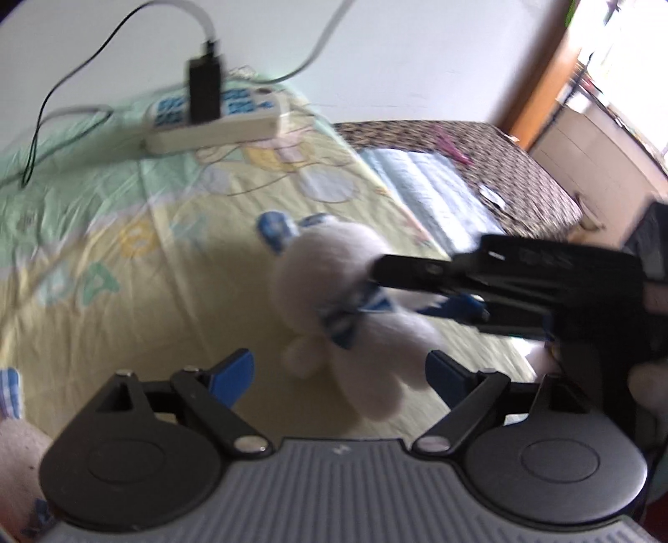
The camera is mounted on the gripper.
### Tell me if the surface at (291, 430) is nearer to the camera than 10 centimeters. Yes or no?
no

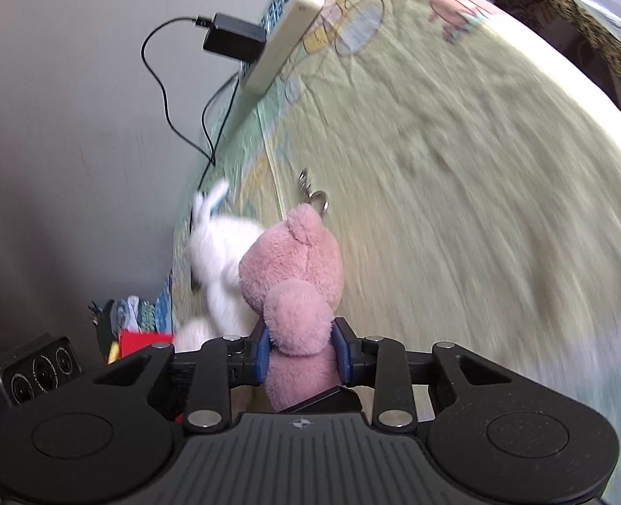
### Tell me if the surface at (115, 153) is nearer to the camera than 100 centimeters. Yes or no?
yes

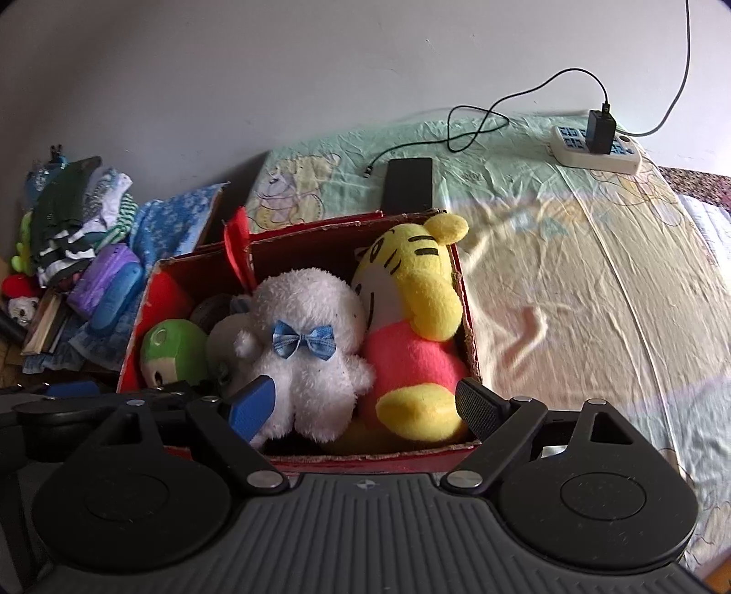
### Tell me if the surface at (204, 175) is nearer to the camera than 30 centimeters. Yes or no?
no

